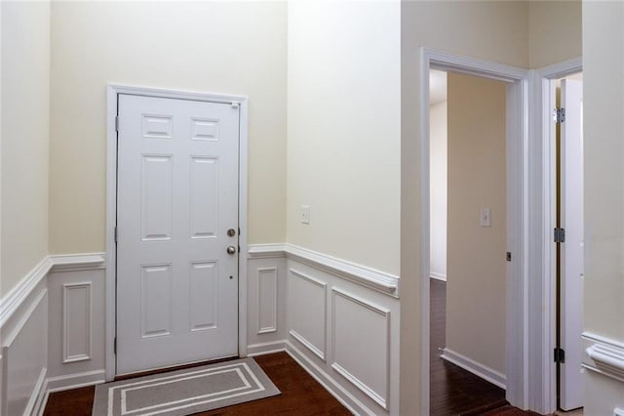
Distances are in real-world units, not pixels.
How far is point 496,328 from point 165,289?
239cm

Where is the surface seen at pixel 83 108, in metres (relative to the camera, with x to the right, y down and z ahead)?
(-1.59, -0.69, 2.90)

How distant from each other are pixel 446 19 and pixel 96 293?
2858 millimetres

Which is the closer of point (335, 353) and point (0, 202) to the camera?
point (0, 202)

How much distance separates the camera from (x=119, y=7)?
2.99 meters

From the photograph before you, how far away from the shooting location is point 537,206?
2.46 m

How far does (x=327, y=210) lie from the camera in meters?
2.85

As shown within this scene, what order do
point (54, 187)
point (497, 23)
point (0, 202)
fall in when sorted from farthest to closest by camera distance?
point (54, 187)
point (497, 23)
point (0, 202)

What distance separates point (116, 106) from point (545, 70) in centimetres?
280

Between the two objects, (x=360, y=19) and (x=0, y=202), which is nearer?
(x=0, y=202)

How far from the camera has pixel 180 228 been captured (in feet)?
10.4

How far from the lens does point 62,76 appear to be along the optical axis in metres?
2.85

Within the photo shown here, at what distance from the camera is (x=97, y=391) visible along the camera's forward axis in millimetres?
2816

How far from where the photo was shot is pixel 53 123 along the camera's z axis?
2816 mm

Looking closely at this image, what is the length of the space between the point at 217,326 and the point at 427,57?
2471 millimetres

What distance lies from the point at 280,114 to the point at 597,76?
2574mm

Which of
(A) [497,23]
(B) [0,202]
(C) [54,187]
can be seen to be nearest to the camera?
(B) [0,202]

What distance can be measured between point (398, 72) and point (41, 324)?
254 cm

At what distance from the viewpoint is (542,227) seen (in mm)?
2455

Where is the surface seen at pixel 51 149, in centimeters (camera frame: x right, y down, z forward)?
(-176, -39, 281)

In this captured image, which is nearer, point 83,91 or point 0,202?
point 0,202

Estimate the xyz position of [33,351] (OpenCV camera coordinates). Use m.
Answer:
(-1.52, 0.78, 2.28)

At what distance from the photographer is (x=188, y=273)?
10.5 ft
